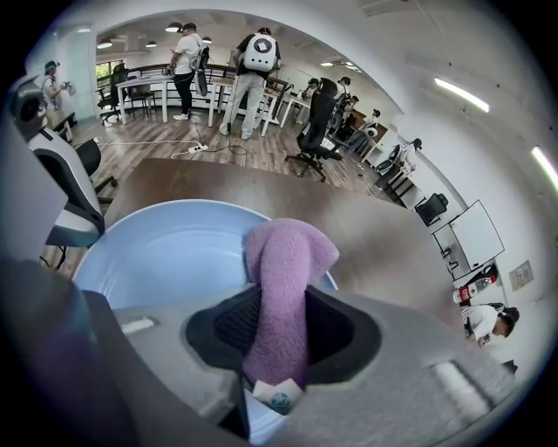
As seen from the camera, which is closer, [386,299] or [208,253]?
[208,253]

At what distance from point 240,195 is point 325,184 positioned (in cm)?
20.4

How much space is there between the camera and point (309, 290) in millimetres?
90

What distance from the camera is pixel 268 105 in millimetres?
2486

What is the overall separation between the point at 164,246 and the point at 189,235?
0.03 metres

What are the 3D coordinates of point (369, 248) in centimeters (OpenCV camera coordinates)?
(16.9, 5.4, 22.6)

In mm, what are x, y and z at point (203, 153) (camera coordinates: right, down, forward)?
(-956, -825, 1383)

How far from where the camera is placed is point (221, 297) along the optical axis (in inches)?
2.76

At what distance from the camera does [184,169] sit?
0.18m

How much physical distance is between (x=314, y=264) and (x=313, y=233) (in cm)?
2.8

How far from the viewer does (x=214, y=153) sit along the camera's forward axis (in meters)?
1.44

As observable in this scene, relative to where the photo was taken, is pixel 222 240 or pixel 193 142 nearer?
pixel 222 240

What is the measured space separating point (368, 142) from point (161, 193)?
18.970ft

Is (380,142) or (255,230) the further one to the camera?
(380,142)

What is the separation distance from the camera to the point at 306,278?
0.10m

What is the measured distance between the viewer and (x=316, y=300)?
3.07 inches

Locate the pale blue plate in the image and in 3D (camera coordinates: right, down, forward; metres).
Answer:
[161, 248], at (-0.118, 0.027, 0.103)

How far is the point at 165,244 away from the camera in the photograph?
105mm
